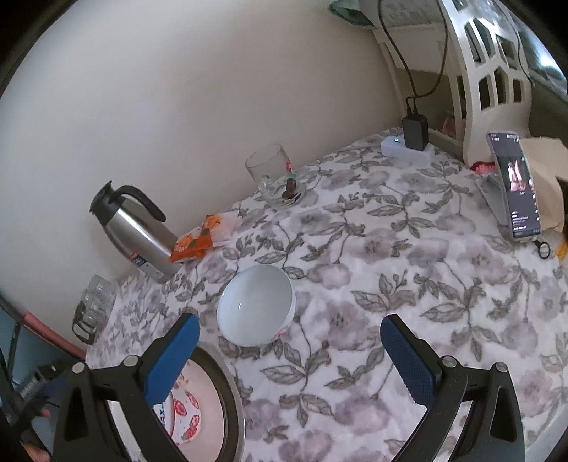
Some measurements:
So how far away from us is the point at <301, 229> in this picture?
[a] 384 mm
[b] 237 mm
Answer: a
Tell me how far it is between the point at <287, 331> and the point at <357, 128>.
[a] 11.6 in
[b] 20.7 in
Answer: b
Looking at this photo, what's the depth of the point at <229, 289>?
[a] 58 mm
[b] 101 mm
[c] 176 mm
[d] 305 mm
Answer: d
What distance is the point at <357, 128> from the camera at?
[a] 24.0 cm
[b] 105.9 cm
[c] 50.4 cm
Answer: c
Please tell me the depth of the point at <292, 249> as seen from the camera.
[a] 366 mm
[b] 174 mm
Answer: a
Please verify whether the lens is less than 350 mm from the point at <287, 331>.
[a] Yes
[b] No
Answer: a
